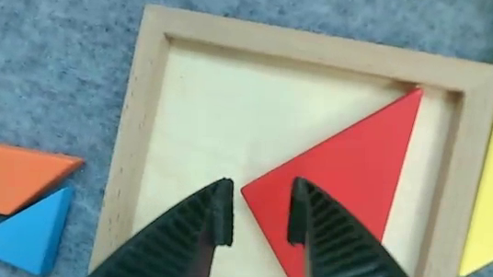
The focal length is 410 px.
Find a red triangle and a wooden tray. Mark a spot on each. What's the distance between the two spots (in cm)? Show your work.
Red triangle: at (351, 169), depth: about 13.7 cm
Wooden tray: at (324, 51), depth: about 13.9 cm
Offset across the image: about 4.0 cm
Depth offset = 13.9 - 13.7 = 0.2 cm
Total distance = sqrt(offset across the image^2 + depth offset^2) = sqrt(4.0^2 + 0.2^2) = 4.0 cm
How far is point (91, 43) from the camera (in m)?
0.16
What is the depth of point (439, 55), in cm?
13.2
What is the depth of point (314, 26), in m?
0.15
